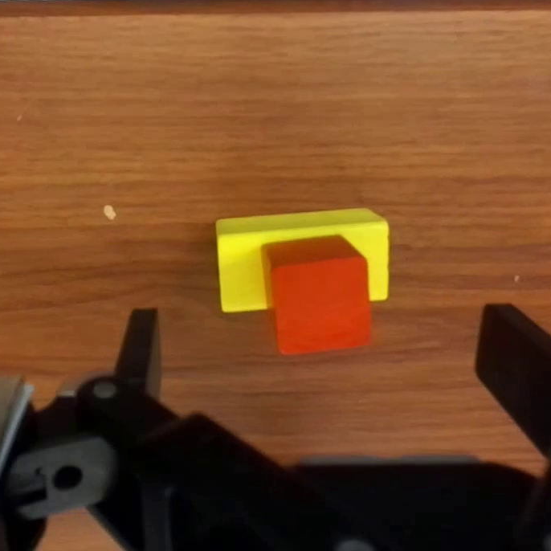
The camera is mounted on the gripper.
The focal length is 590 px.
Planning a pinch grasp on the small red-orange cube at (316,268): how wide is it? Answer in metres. roughly 0.03 metres
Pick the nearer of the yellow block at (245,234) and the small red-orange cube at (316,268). the small red-orange cube
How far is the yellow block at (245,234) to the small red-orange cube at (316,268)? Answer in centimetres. roughly 4 centimetres
